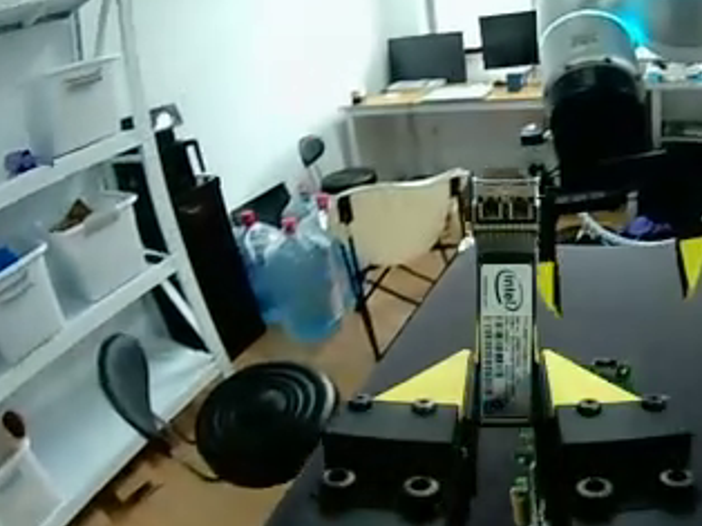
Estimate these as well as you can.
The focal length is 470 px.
i need the depth for the spot at pixel 468,70
Answer in feet. Round it.
=> 10
Give me the depth of the spot at pixel 490,142. Answer in feet. Round it.
=> 10
What is the depth value of the spot at pixel 367,142? Answer in feet. Round it.
=> 11
Is the spot at pixel 662,48 farther from the camera than the spot at pixel 153,92, or is it the other way around?
=> spot at pixel 153,92
How far does the spot at pixel 367,142 sit from the spot at pixel 468,70? Answer in feet. Round it.
=> 3
How far from the camera would you say the spot at pixel 188,83 is? Answer in feet. Round it.
=> 7
How much is the distance from the spot at pixel 490,142 to the spot at pixel 188,83? Answer in feet. Round it.
=> 7
Depth reading at the spot at pixel 472,164? Answer in feet. Round it.
=> 11
